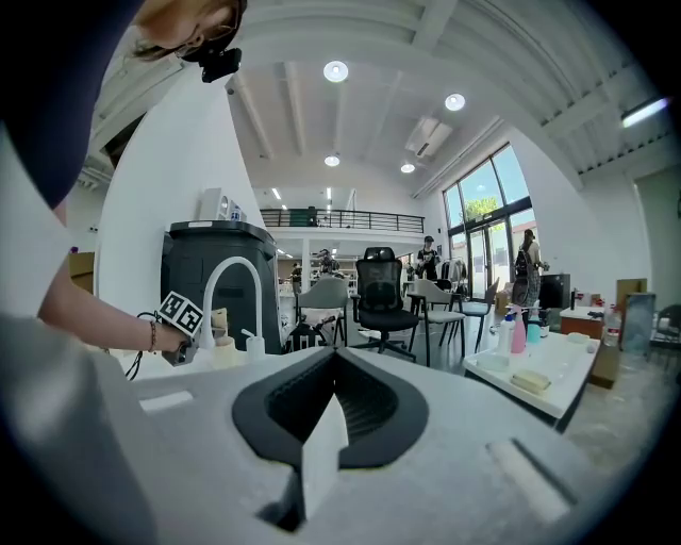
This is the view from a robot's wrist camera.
> Which is nearer in depth, point (x=484, y=261) or point (x=295, y=211)?
(a) point (x=295, y=211)
(b) point (x=484, y=261)
b
> Which of point (x=444, y=151) and point (x=349, y=178) is at the front, depth-wise?
(a) point (x=444, y=151)
(b) point (x=349, y=178)
a
> What's the z-distance of point (x=408, y=136) from the camera?
(a) 14.0 feet
(b) 8.6 feet
a
